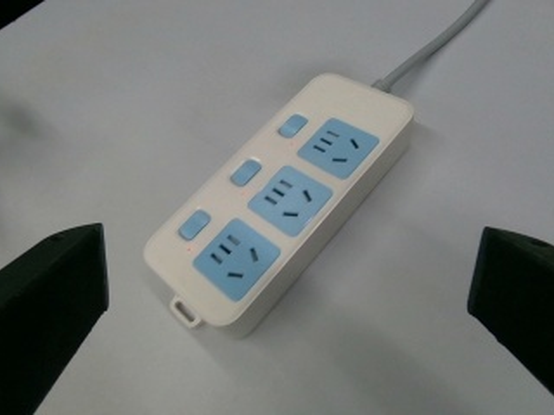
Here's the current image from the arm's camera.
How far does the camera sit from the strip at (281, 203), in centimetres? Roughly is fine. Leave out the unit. 20
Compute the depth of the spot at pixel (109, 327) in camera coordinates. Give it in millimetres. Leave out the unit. 213
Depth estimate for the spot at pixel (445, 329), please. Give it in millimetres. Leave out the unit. 182
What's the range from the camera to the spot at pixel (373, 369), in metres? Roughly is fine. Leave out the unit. 0.18
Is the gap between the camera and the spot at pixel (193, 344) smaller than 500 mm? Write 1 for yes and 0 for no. 1
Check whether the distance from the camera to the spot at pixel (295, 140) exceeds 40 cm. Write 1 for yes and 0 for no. 0
